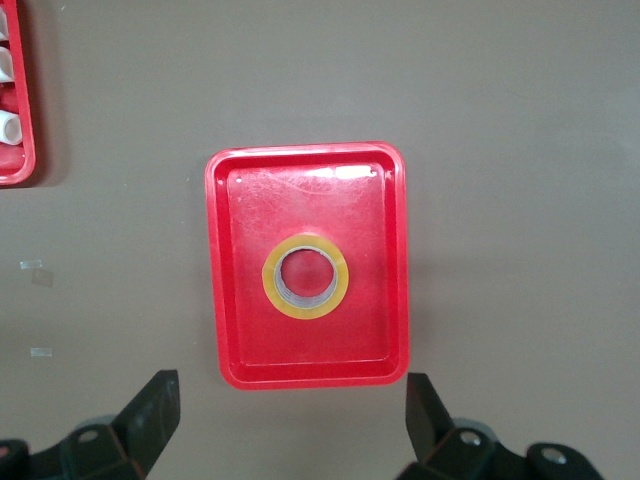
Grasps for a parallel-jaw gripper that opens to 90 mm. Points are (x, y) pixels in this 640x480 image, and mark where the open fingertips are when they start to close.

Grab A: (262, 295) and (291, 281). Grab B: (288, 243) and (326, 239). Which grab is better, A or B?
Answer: A

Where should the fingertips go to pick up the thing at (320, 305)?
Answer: [[302, 289], [302, 321]]

